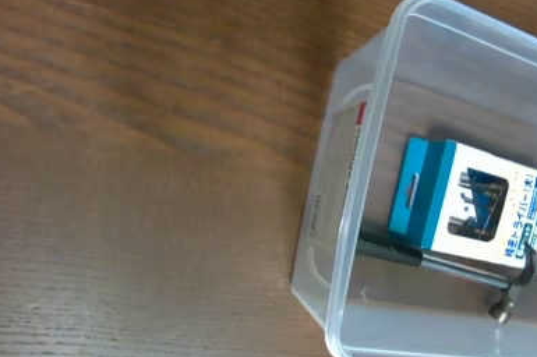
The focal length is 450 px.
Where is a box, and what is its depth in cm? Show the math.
Position in the image: (480, 205)
Opposite edges: (469, 259), (494, 156)
Span in the image = √((494 − 469)² + (259 − 156)²) = 106 px
True span ≈ 7.5 cm
Distance = focal length × true span / span in the image = 450 × 7.5 / 106 = 31.8 cm
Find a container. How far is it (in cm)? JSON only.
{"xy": [452, 77], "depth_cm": 31.5}
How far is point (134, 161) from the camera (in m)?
0.26
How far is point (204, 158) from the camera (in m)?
0.28
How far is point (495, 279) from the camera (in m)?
0.34
